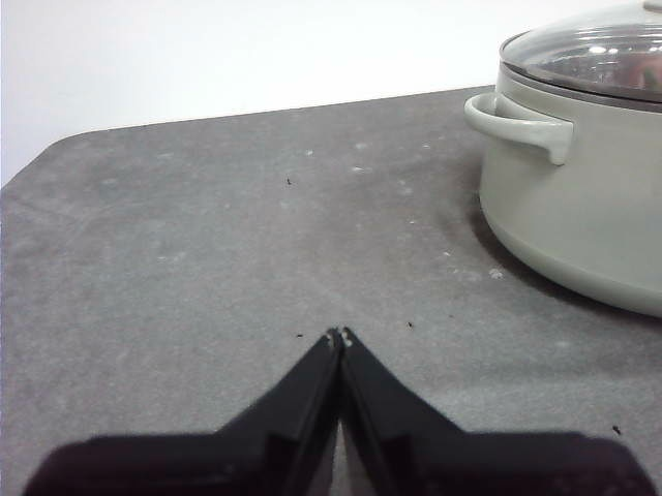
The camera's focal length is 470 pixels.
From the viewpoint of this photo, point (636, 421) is 239 mm away.
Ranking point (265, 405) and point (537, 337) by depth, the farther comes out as point (537, 337).
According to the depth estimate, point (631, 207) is 250 mm from the camera.
